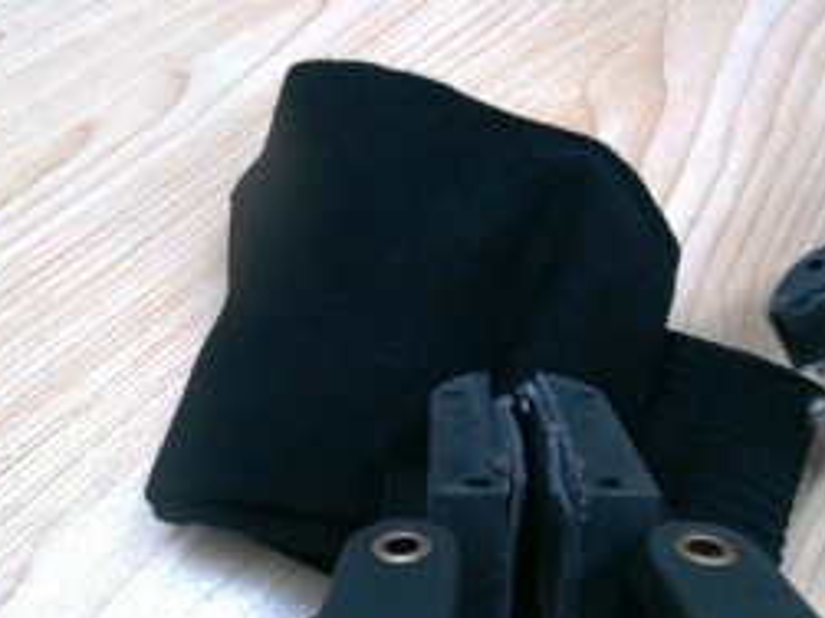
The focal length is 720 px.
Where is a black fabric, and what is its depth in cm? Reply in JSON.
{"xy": [451, 248], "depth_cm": 10.8}
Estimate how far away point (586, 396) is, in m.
0.10
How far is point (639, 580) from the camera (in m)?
0.07
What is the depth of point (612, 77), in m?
0.22
